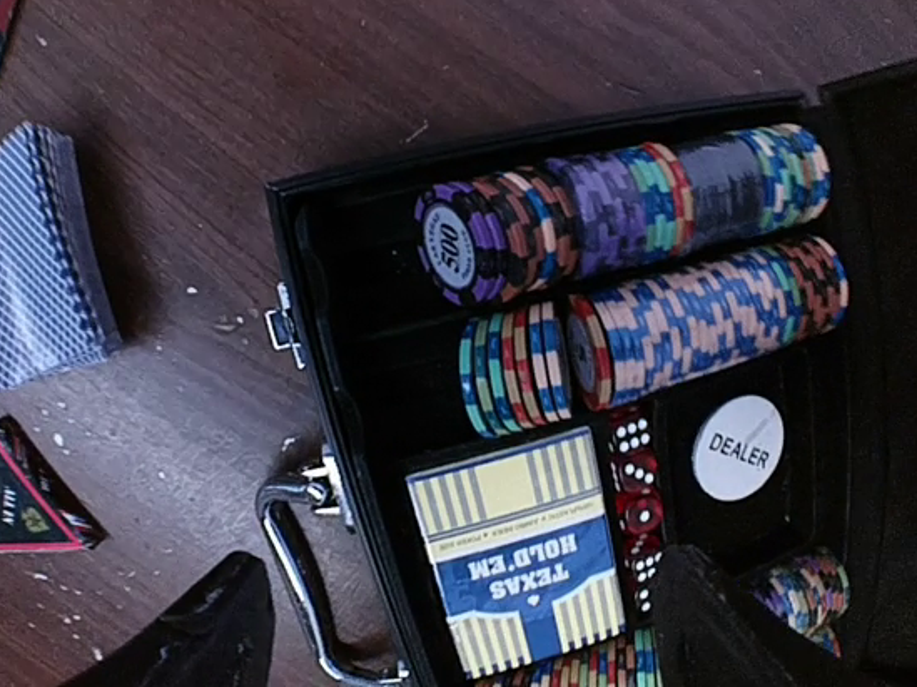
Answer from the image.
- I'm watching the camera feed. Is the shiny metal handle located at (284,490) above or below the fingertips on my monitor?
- above
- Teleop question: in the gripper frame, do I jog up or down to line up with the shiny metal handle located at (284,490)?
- down
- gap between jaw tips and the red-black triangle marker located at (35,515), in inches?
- 8.0 inches
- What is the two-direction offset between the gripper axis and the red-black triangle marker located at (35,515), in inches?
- left: 7.0 inches / down: 2.9 inches
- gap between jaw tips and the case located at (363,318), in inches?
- 4.2 inches
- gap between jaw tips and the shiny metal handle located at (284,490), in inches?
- 4.3 inches
